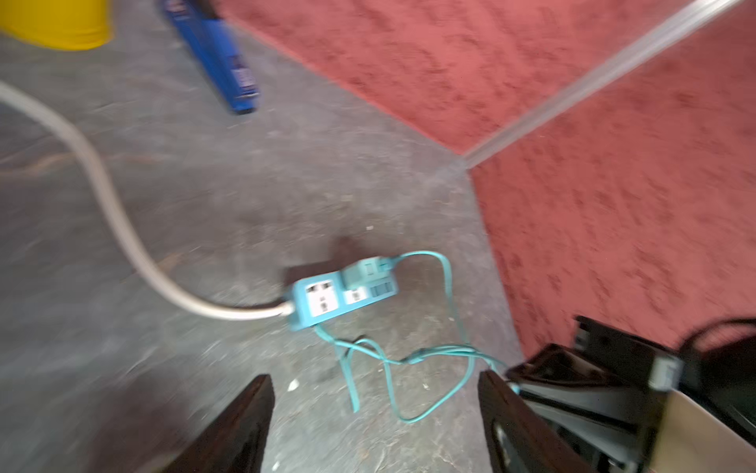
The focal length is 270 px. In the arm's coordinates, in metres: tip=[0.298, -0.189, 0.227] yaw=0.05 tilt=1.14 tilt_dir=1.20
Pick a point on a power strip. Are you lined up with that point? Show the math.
Power strip: at (328, 299)
Where the gripper would land, going straight down: (215, 391)
Offset right in the image ≈ 0.089 m
Offset up in the image ≈ 0.088 m
Image right, in the arm's axes = (cos(yaw), sin(yaw)) = (cos(0.05), sin(0.05)) = (0.999, 0.050)
Image up, in the arm's axes = (-sin(yaw), cos(yaw)) = (-0.050, 0.999)
Move = offset right · image right + offset up · image up = 0.089 · (0.999, 0.050) + 0.088 · (-0.050, 0.999) = (0.085, 0.092) m
Goal = tip + move = (0.298, -0.189) + (0.085, 0.092) = (0.383, -0.097) m
Distance to move = √(0.085² + 0.092²) = 0.125 m
Lined up (within 0.02 m)? 0.125 ≥ 0.02, so no
